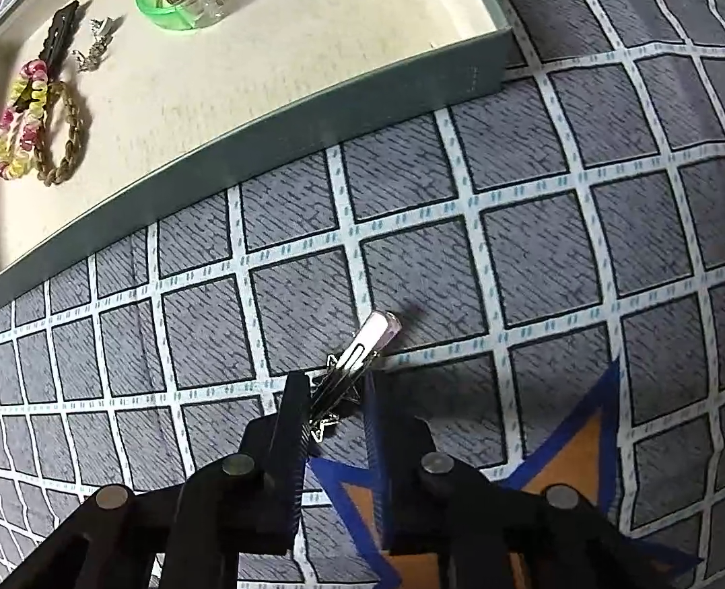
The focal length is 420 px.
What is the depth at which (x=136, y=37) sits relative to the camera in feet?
0.513

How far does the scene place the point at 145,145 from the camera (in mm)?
150

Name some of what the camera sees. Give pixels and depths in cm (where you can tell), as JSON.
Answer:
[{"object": "tray", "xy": [278, 139], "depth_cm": 11.9}, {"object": "checked cloth", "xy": [581, 240], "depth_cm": 11.8}, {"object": "beaded bracelet", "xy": [22, 126]}, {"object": "orange star", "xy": [412, 583], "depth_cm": 12.4}, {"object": "silver hair clip", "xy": [360, 355], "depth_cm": 12.7}, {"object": "braided band", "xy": [73, 143]}]

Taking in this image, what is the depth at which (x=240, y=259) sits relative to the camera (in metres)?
0.140

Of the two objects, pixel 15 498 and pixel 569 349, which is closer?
pixel 569 349

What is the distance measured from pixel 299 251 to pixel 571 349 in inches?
3.72

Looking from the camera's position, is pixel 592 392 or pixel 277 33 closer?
pixel 592 392

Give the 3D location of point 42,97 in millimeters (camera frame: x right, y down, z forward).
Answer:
(-171, -106, 154)

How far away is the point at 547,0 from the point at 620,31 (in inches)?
1.26

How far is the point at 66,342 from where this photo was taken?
0.160 meters

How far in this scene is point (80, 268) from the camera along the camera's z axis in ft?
0.523

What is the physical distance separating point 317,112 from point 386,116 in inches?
1.04

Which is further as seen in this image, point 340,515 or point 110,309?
point 110,309

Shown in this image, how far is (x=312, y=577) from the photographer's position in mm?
132

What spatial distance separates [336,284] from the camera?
134mm

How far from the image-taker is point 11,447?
17.1cm

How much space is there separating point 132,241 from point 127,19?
130 millimetres

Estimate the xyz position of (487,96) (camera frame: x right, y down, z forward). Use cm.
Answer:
(4.4, -6.7, 12.6)
